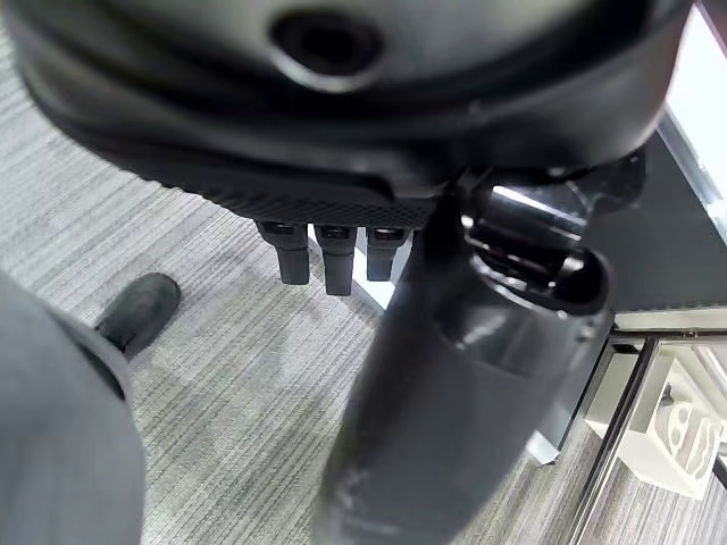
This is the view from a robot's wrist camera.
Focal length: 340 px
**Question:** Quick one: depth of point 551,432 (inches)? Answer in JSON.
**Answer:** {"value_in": 21.3}

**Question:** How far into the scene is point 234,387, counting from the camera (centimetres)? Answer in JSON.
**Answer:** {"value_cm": 51.7}

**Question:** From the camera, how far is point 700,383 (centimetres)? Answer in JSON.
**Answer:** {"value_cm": 70.3}

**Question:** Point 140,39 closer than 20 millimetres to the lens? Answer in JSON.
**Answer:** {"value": false}

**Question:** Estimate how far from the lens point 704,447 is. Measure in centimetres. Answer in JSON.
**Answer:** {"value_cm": 70.9}

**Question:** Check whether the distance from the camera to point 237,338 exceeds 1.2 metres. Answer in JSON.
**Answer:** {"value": false}

